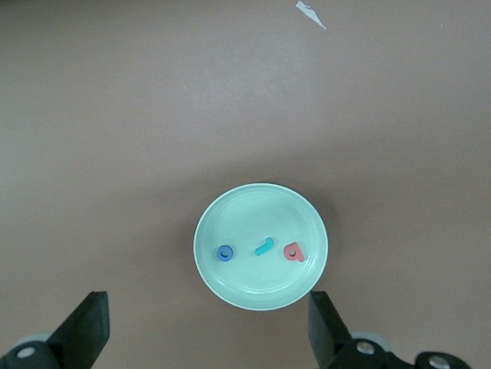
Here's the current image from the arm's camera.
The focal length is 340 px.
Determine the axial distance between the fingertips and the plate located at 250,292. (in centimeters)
Roughly 35 centimetres.
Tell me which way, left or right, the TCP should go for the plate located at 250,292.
Should be right.
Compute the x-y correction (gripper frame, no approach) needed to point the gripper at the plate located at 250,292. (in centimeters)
It's 4 centimetres right and 16 centimetres down in the gripper's frame.
